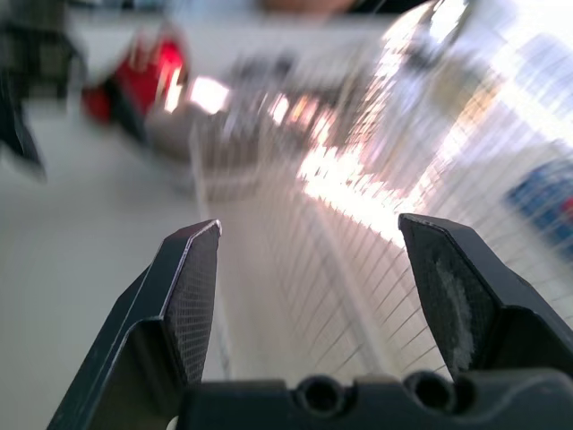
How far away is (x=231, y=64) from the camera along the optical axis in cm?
52.0

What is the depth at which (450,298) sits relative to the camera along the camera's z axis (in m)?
0.07

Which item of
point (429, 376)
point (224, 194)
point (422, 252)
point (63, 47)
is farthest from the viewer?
point (224, 194)

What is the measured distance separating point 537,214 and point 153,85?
51.0cm

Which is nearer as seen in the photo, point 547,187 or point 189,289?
point 189,289

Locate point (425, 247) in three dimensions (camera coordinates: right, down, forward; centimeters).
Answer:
(3.4, 0.8, 8.5)

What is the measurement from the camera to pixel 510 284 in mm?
62

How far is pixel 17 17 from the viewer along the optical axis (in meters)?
0.24

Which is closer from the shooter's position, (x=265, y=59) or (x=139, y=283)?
(x=139, y=283)

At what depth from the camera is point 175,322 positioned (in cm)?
6.4

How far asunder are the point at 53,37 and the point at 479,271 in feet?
1.03

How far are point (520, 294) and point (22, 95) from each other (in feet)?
1.06

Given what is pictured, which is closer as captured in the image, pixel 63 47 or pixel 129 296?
pixel 129 296

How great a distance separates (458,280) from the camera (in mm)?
70

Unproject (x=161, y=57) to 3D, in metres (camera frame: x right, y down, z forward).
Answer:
(-0.157, -0.197, 0.433)

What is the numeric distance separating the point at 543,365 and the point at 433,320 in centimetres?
2.5

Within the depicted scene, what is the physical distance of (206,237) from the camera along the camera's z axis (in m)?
0.09

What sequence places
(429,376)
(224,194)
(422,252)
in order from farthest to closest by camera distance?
(224,194)
(422,252)
(429,376)

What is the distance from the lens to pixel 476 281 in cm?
6.4

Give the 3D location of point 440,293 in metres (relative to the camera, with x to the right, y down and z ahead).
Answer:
(0.034, 0.017, 0.077)

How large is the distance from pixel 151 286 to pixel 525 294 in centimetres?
6.8

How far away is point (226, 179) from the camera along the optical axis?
1.279 ft
